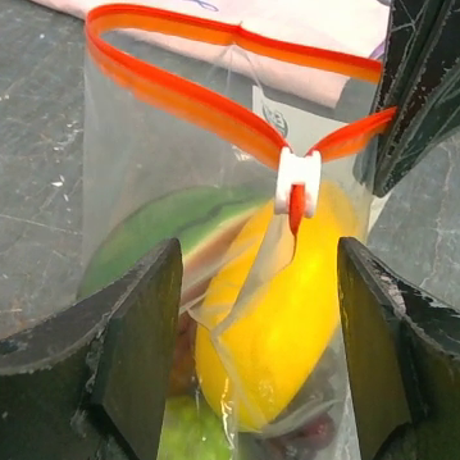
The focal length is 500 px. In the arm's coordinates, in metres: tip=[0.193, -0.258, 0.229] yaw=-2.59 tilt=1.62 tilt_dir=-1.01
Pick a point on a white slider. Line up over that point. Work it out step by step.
White slider: at (296, 171)
Where the gripper would land: (223, 451)
Offset right in the image ≈ 0.004 m
Offset up in the image ≈ -0.008 m (as if seen from straight overhead; perspective puts the point's pixel above the landing spot)
Image right, in the arm's axes = (cos(yaw), sin(yaw)) = (cos(-2.59), sin(-2.59)) = (-0.852, -0.524)
Image up, in the arm's axes = (-sin(yaw), cos(yaw)) = (0.524, -0.852)
Move = offset right × image right + offset up × image up = 0.004 × (-0.852, -0.524) + (-0.008) × (0.524, -0.852) = (-0.008, 0.005) m
New position = tip + move = (0.193, -0.258) + (-0.008, 0.005) = (0.185, -0.253) m
Distance to move = √((-0.008)² + 0.005²) = 0.009 m
Lined up before moving (within 0.02 m)? 0.009 < 0.02, so yes
